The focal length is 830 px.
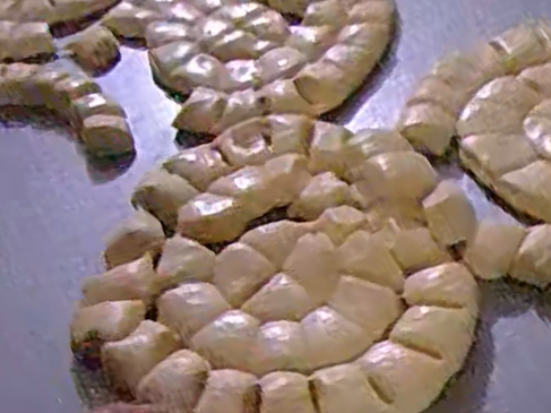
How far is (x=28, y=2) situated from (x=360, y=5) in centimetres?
40.2

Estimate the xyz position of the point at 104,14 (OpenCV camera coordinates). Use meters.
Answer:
(-0.194, -0.218, 0.937)

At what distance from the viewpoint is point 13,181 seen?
0.767m

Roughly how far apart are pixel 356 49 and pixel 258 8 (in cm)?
13.4

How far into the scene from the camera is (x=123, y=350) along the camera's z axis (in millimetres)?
558

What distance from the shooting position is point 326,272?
57.7 cm

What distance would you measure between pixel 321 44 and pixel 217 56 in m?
0.102

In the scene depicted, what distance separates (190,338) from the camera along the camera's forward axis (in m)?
0.558

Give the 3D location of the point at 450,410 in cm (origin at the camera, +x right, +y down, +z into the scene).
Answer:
(10.5, 12.2, 50.5)

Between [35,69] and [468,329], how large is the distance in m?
0.554

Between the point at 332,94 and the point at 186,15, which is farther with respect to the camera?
the point at 186,15

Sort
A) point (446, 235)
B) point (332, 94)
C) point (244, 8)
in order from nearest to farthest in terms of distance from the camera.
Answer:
point (446, 235) → point (332, 94) → point (244, 8)

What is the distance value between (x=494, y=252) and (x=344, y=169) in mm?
131

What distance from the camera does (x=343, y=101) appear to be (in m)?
0.776

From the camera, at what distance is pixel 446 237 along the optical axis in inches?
22.87

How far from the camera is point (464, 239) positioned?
1.901ft

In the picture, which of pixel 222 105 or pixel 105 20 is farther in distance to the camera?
pixel 105 20

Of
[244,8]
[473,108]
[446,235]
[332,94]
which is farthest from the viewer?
[244,8]

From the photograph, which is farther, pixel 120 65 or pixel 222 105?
pixel 120 65

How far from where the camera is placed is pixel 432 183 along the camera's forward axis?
2.080 feet

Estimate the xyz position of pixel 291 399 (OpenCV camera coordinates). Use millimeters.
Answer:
(10, 119, 514)

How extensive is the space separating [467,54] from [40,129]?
39.5 cm

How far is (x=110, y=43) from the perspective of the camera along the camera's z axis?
87.3cm
